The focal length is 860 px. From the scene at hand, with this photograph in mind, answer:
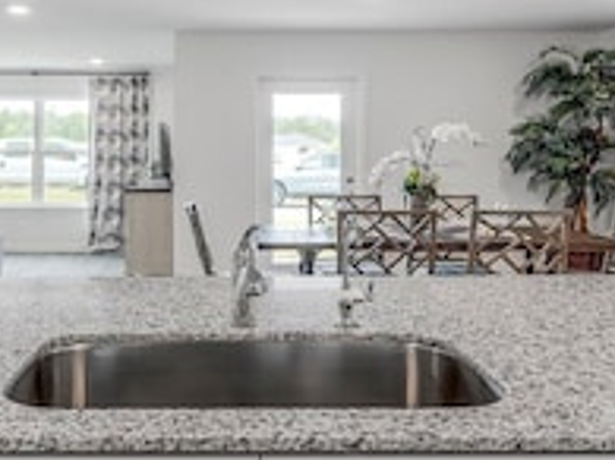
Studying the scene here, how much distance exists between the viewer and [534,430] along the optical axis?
1.22 m

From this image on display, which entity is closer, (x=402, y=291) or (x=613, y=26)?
(x=402, y=291)

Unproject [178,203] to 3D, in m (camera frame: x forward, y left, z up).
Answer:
(7.15, 1.11, 0.24)

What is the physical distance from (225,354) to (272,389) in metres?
0.12

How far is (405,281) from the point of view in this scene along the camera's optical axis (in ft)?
8.00

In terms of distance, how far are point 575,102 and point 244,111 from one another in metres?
2.53

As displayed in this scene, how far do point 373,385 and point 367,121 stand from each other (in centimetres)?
542

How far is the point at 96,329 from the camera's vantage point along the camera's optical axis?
5.80ft

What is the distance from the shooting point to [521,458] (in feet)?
3.97

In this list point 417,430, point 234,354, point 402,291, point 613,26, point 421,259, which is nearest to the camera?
point 417,430

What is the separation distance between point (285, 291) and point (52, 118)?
8.32 metres

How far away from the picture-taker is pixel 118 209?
32.4 feet

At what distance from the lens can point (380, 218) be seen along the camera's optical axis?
4.63m

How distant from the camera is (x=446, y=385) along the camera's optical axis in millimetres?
1757

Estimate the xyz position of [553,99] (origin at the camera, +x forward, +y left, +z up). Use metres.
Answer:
(6.96, -1.91, 1.06)

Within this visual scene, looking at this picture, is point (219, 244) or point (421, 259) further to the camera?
point (219, 244)

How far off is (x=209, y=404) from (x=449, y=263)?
3489 mm

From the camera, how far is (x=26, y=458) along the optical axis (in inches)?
45.1

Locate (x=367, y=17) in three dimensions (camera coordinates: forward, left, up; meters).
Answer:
(6.27, -0.42, 1.57)

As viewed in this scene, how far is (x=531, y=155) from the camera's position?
6.79 metres

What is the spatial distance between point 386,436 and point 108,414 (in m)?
0.39

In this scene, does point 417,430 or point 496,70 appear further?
point 496,70

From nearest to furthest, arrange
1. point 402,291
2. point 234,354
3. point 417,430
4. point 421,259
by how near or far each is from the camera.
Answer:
point 417,430 < point 234,354 < point 402,291 < point 421,259
